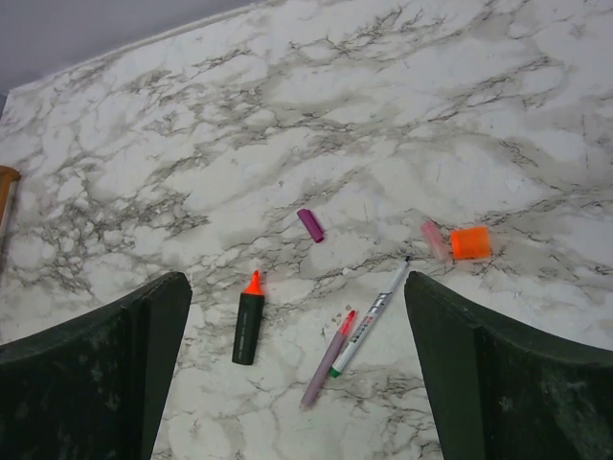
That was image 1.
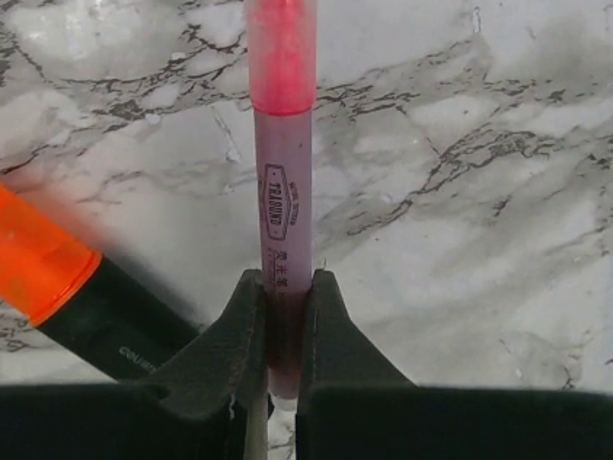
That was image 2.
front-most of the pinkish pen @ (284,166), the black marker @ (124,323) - The pinkish pen.
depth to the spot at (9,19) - 5 inches.
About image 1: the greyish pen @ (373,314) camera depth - 14 inches.
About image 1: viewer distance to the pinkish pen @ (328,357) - 14 inches.
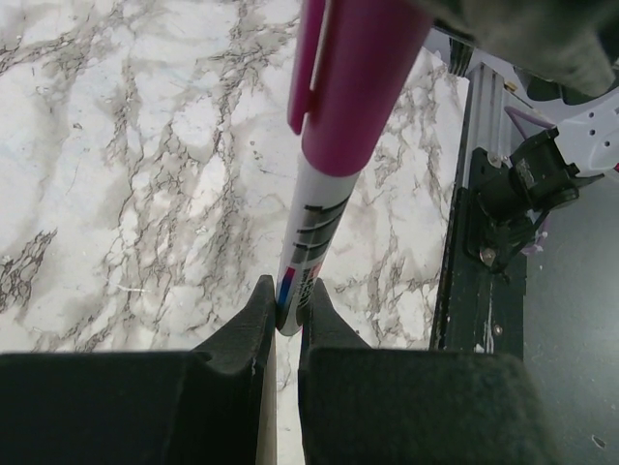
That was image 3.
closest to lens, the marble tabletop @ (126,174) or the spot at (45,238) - The spot at (45,238).
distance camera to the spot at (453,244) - 20 inches.
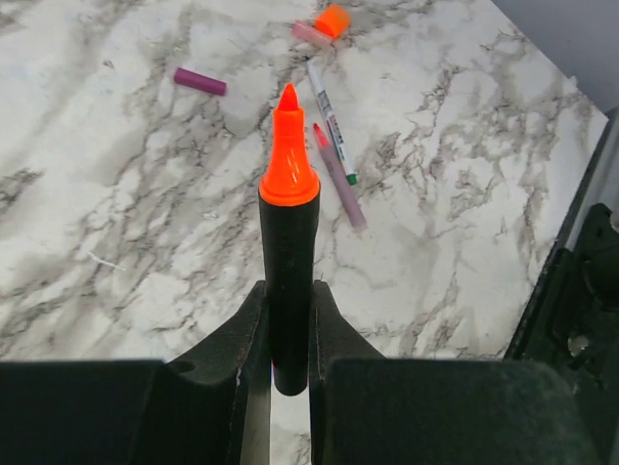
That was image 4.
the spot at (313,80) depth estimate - 15 inches.
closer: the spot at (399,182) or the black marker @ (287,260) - The black marker @ (287,260).
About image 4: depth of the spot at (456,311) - 14 inches.
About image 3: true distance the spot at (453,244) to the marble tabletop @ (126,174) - 16 inches.
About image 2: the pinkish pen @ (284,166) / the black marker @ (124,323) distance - 3 inches.
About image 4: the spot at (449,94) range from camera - 18 inches.
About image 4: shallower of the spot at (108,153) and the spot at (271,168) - The spot at (271,168).
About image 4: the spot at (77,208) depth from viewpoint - 11 inches.
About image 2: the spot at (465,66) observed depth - 6 inches.
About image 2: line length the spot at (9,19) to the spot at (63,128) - 1 inch.
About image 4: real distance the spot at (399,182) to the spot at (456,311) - 5 inches.
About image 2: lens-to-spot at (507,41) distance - 6 inches.
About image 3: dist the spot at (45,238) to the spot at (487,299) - 19 inches.
